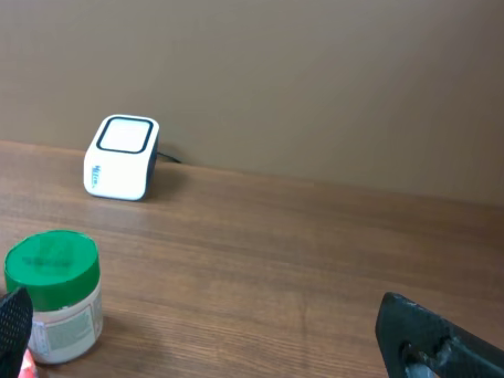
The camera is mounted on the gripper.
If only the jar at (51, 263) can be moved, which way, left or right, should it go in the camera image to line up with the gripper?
right

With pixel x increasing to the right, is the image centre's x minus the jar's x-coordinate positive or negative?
positive

